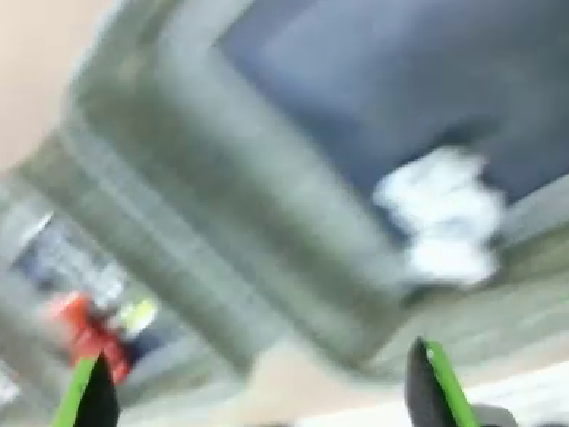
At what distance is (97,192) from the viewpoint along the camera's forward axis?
12.51 inches

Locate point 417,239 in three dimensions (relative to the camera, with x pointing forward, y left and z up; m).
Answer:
(0.293, -0.074, -0.014)

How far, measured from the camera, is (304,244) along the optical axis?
30.3 cm

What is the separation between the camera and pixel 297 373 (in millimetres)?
432

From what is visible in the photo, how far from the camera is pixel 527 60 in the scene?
220mm

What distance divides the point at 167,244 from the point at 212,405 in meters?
0.123

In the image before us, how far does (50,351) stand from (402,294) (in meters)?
0.392

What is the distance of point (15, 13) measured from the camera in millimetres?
318

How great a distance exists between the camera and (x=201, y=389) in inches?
15.20

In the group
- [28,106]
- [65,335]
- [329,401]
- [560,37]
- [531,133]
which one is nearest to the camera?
[560,37]

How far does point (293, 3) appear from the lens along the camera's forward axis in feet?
0.804

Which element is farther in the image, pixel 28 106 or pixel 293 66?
pixel 28 106

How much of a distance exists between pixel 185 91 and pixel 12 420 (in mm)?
693

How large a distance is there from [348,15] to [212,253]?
0.431 feet

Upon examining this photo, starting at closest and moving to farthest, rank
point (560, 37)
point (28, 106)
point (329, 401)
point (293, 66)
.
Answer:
1. point (560, 37)
2. point (293, 66)
3. point (28, 106)
4. point (329, 401)

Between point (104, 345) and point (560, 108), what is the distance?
0.409 metres

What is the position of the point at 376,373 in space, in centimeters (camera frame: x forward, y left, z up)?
(27.3, -5.0, -8.4)

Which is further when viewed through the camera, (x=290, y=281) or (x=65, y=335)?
(x=65, y=335)

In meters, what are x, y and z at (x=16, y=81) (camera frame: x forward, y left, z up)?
(0.355, 0.197, 0.100)

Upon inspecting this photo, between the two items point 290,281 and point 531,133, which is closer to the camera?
point 531,133

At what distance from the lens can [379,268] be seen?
1.017ft

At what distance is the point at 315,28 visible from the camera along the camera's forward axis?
249 mm

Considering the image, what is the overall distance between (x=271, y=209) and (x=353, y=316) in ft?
0.248
